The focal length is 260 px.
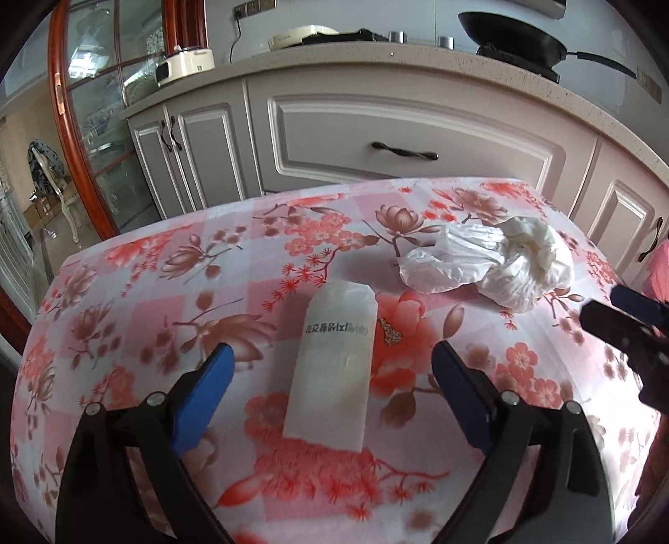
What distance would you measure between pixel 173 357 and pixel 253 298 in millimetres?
76

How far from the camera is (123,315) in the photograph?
0.577ft

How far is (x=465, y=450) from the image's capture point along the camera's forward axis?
0.105 meters

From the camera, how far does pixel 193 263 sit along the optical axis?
218 millimetres

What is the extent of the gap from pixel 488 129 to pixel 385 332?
41.2 centimetres

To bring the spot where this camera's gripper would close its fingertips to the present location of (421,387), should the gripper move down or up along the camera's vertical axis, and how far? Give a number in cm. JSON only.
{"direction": "down", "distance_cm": 3.1}

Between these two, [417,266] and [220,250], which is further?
[220,250]

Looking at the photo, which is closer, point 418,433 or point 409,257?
point 418,433

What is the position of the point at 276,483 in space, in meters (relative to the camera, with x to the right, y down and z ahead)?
(-0.029, 0.107, 0.099)

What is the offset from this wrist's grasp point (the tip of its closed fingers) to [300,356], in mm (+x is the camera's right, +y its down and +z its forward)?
(-18, 9, 5)

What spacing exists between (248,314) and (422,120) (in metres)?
0.432

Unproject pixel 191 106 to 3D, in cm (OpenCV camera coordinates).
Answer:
(-41.4, -49.5, 54.9)

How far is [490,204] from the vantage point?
0.282 metres

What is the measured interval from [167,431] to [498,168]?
0.533 metres

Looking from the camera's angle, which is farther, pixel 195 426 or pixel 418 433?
pixel 418 433

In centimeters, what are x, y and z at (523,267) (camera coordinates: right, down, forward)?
(13.1, -0.5, 14.3)

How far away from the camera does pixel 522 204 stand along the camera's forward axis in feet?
0.947

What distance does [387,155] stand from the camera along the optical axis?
1.525 ft

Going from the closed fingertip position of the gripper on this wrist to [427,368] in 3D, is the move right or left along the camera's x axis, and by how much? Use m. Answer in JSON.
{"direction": "right", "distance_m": 0.058}

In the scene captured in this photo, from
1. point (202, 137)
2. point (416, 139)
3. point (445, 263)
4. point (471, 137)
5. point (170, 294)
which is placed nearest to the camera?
point (445, 263)

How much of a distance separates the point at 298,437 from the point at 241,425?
1.48 inches

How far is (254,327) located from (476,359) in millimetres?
151

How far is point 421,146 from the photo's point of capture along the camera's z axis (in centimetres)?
42.1

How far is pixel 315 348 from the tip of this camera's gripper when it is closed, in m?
0.010

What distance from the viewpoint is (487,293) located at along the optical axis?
165mm

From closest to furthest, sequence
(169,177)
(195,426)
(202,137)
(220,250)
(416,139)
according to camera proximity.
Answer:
(195,426) < (220,250) < (416,139) < (202,137) < (169,177)

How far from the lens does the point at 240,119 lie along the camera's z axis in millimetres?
534
